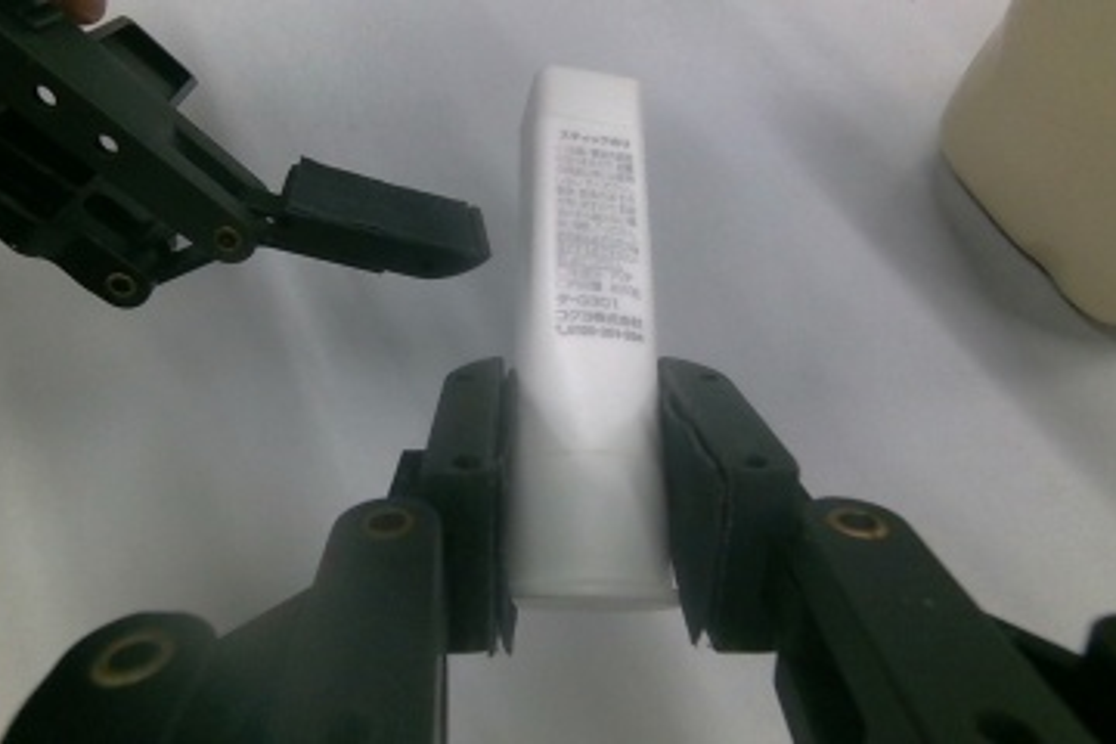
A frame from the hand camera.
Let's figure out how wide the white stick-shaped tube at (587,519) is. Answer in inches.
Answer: Around 0.6 in
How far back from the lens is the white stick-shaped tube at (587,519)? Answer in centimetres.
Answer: Around 7.5 cm
